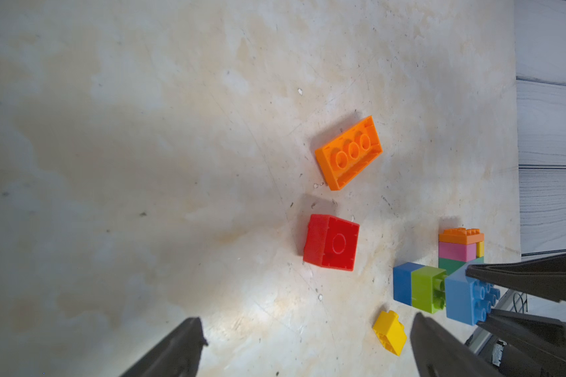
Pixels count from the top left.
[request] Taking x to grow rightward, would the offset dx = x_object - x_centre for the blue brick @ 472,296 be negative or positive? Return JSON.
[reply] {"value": "positive"}
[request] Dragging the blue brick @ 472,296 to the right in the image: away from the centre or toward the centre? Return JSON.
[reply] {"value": "away from the centre"}
